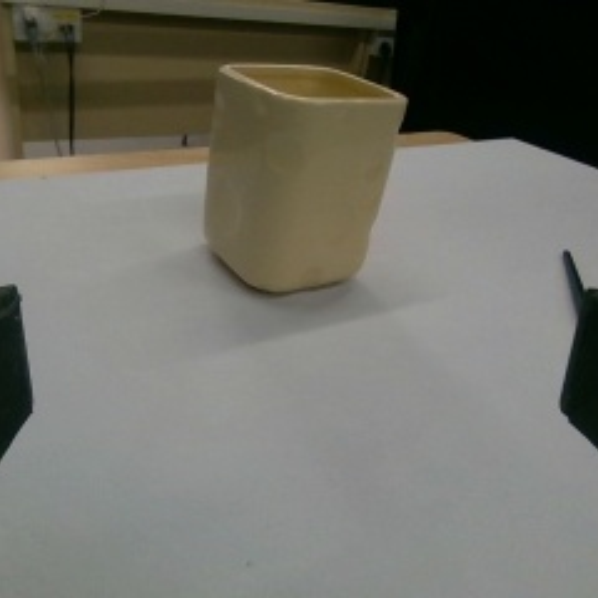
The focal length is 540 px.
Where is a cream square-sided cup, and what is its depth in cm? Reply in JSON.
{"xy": [307, 120], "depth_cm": 25.3}
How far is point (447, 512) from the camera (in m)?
0.20
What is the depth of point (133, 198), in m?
0.41
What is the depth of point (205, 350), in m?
0.27
